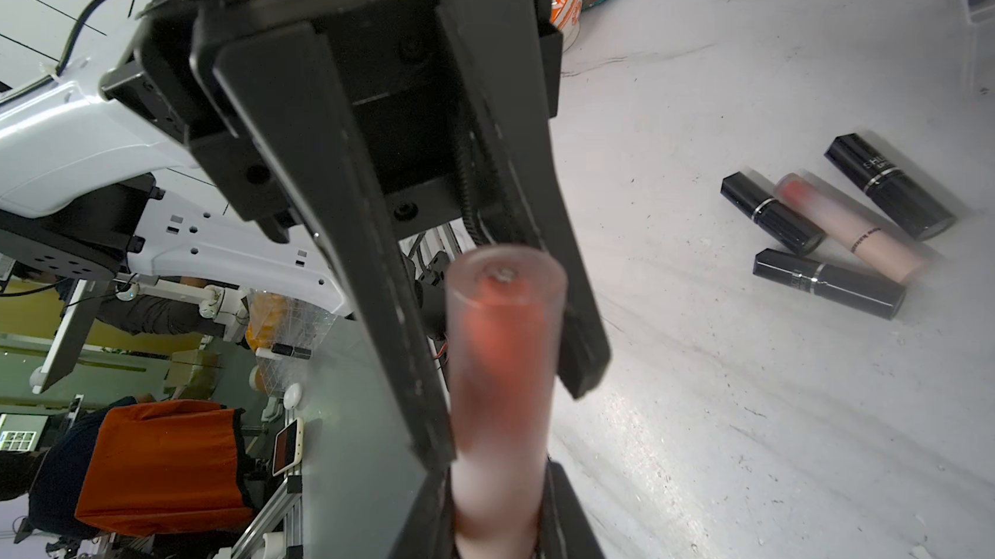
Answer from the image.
**Tell me the along-axis distance from the gripper's tips to the pale lipstick. [centimetres] A rough figure will do. Leave out the unit.**
17

**Do we move right or left to line up with the pale lipstick?**
right

